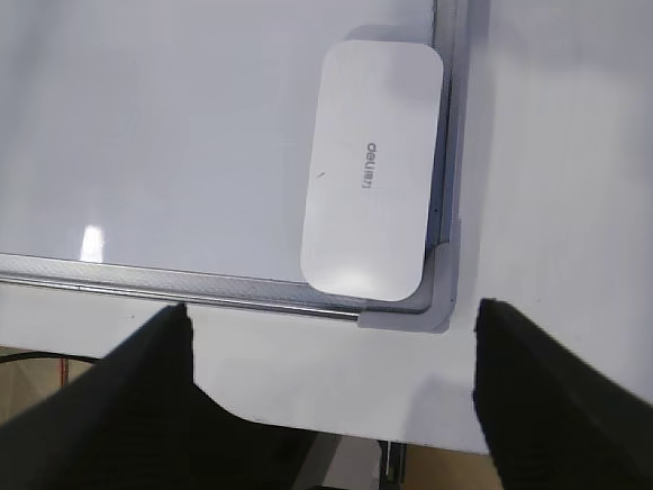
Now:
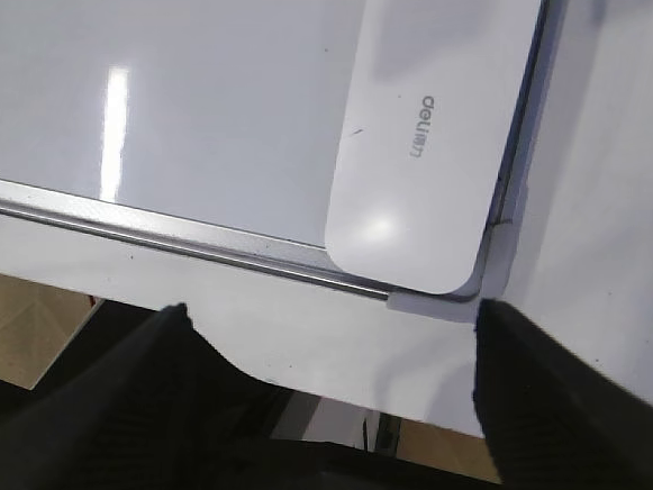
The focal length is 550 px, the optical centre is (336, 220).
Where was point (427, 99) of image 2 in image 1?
[370, 145]
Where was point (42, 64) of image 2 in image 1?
[59, 157]
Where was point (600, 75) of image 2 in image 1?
[499, 129]
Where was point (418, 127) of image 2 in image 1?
[366, 166]
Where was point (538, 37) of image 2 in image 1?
[449, 103]
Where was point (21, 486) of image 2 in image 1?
on the gripper
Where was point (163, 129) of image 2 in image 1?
[161, 199]
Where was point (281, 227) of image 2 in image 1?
[263, 270]
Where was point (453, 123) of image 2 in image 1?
[392, 160]
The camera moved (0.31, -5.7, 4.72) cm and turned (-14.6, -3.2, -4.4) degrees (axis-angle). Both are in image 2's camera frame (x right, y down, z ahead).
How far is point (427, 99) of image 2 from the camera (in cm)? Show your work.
Match in image 1: (370, 145)
Lens distortion: small
Without the rotation = (370, 145) rotated by (14.6, 3.2, 4.4) degrees = (416, -3)
Parallax in y = -3 - 99 = -102 px
Pixels from centre = -3 - 220 = -223 px
Depth = (focal length * move down - pixels from centre * move ahead) / parallax = (550 * (-5.7) - (-223) * 4.72) / (-102) = (-3135 - (-1052.56)) / (-102) = -2082.44 / (-102) = 20.4 cm
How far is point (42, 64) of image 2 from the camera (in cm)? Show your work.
Match in image 1: (59, 157)
Lens distortion: small
Without the rotation = (59, 157) rotated by (14.6, 3.2, 4.4) degrees = (90, -10)
Parallax in y = -10 - 64 = -74 px
Pixels from centre = -10 - 220 = -230 px
Depth = (focal length * move down - pixels from centre * move ahead) / parallax = (550 * (-5.7) - (-230) * 4.72) / (-74) = (-3135 - (-1085.6)) / (-74) = -2049.4 / (-74) = 27.7 cm
